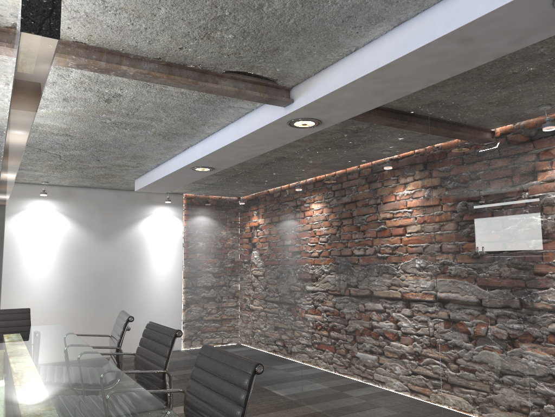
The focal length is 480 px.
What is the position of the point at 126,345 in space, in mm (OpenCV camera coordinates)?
(-1948, 1766, 6204)

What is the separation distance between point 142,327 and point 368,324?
12.7 ft

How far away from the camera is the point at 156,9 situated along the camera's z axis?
73.4 inches

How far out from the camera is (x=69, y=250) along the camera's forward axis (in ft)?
19.6

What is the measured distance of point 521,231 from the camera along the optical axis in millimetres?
2450

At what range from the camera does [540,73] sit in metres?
2.41

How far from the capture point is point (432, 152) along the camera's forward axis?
117 inches

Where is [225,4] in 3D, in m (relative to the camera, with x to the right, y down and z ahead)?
(-0.20, -0.78, 1.83)

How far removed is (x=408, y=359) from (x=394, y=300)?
1.23ft

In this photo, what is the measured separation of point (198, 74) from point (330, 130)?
1390 mm

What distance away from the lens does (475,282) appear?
2.67 m

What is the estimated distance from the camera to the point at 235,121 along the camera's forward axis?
131 inches

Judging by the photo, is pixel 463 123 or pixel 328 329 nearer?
pixel 463 123

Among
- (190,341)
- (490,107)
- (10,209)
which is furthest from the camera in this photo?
(190,341)

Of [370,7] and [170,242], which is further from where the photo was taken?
[170,242]

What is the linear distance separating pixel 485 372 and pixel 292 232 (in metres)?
2.09

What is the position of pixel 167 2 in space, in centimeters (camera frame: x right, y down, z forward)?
(-42, -78, 182)

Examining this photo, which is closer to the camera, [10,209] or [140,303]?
[10,209]

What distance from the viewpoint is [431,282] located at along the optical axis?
2.93 m

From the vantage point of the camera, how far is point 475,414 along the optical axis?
2626 mm

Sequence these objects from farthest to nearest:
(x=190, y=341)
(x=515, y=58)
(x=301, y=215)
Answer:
(x=190, y=341)
(x=301, y=215)
(x=515, y=58)

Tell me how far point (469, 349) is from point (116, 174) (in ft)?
13.2

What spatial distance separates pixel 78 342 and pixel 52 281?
132 inches
